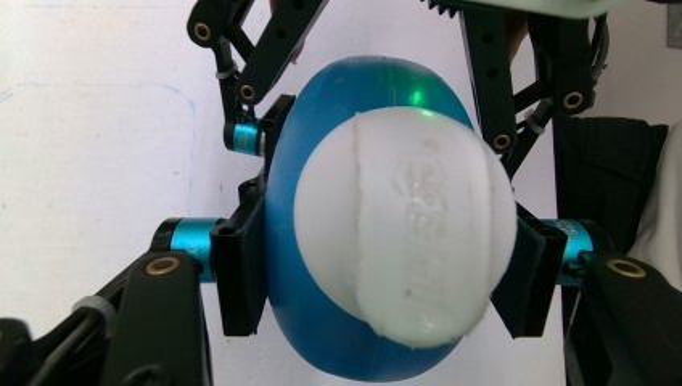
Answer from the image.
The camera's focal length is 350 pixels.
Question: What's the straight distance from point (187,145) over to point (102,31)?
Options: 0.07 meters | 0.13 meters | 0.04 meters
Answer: 0.13 meters

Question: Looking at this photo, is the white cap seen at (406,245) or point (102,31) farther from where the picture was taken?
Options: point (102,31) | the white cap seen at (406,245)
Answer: point (102,31)

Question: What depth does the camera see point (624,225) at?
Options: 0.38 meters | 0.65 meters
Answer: 0.38 meters

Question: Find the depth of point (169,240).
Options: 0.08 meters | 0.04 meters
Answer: 0.08 meters

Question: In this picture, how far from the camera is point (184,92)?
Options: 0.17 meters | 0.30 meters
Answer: 0.30 meters

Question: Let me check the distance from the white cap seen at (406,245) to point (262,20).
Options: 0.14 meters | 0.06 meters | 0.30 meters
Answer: 0.30 meters

